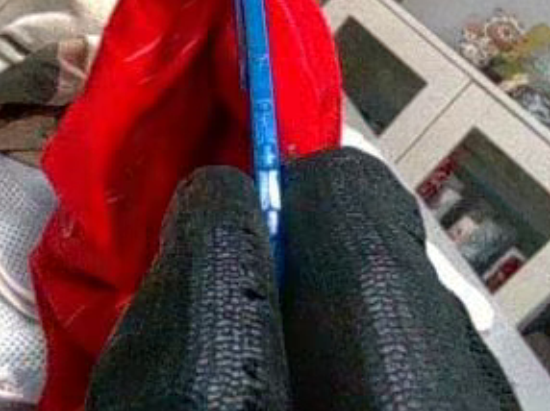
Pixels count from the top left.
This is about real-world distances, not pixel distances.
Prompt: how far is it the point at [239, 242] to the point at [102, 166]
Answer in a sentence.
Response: The distance of the point at [239, 242] from the point at [102, 166] is about 131 mm.

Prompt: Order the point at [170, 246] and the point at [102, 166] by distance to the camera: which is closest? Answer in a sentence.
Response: Of the point at [170, 246] and the point at [102, 166], the camera is closer to the point at [170, 246].

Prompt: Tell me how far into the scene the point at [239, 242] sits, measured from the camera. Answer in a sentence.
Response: The point at [239, 242] appears at a camera distance of 72 mm.

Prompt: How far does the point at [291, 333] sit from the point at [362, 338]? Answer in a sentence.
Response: Measured in 3D, the distance from the point at [362, 338] to the point at [291, 333] is 8 mm.

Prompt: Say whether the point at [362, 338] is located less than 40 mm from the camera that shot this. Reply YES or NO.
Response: NO.

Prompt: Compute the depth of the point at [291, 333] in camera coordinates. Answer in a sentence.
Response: The camera is separated from the point at [291, 333] by 69 mm.

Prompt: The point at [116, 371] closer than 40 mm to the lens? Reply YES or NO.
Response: NO.

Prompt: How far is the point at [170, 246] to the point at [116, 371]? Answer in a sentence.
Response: The Euclidean distance from the point at [170, 246] to the point at [116, 371] measures 14 mm.

